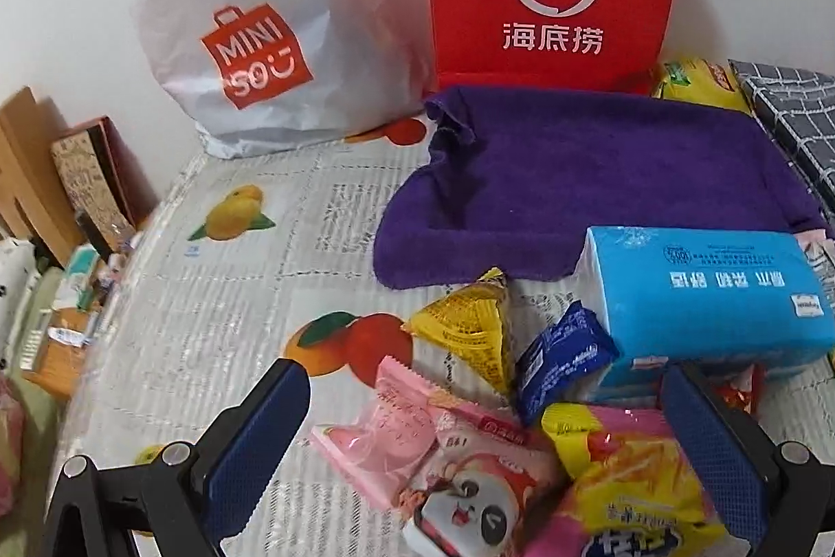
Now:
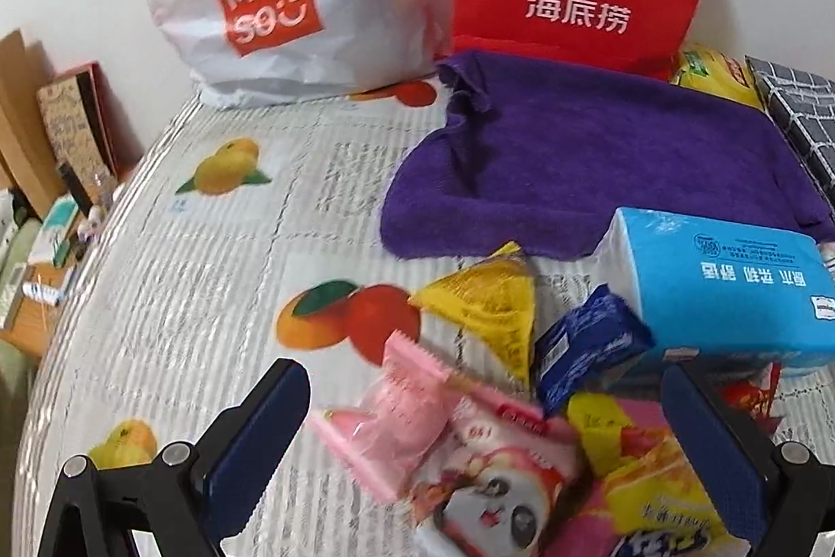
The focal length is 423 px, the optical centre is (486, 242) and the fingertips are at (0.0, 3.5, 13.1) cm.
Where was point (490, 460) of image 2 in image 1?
[464, 465]
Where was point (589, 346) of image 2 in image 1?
[560, 360]
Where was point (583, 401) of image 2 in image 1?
[557, 411]
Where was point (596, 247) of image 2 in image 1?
[575, 265]
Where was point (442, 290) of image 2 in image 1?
[428, 315]
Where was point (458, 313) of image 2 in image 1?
[440, 336]
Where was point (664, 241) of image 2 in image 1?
[633, 255]
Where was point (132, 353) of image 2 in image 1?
[155, 386]
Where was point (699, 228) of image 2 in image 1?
[670, 239]
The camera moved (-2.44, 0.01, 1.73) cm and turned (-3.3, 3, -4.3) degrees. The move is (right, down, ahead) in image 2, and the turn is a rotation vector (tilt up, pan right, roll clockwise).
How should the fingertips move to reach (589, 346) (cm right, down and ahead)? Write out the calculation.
Same point in image 1: (560, 360)
Lens distortion: small
Corrected for the turn = (560, 360) rotated by (3.3, -3, 4.3) degrees = (529, 338)
Disparity in x = 529 - 589 = -60 px
Pixels from centre = 529 - 486 = 43 px
Depth = (focal length × move right - pixels from centre × move ahead) / disparity = (423 × (-2.44) - 43 × 1.73) / (-60) = (-1032.12 - 74.39) / (-60) = -1106.51 / (-60) = 18.4 cm
Right of the camera ≈ 4.6 cm
Down from the camera ≈ 4.7 cm
Offset = (right, down, depth) - fingertips = (4.6, 4.7, 18.4) - (0.0, 3.5, 13.1) = (4.6, 1.2, 5.3) cm
Between the fingers? no
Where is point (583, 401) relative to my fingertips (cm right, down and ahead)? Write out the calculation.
Same point in image 1: (557, 411)
Lens distortion: small
Corrected for the turn = (557, 411) rotated by (3.3, -3, 4.3) degrees = (522, 386)
Disparity in x = 522 - 583 = -61 px
Pixels from centre = 522 - 486 = 36 px
Depth = (focal length × move right - pixels from centre × move ahead) / disparity = (423 × (-2.44) - 36 × 1.73) / (-61) = (-1032.12 - 62.28) / (-61) = -1094.4 / (-61) = 17.9 cm
Right of the camera ≈ 4.4 cm
Down from the camera ≈ 7.2 cm
Offset = (right, down, depth) - fingertips = (4.4, 7.2, 17.9) - (0.0, 3.5, 13.1) = (4.4, 3.7, 4.8) cm
Between the fingers? no
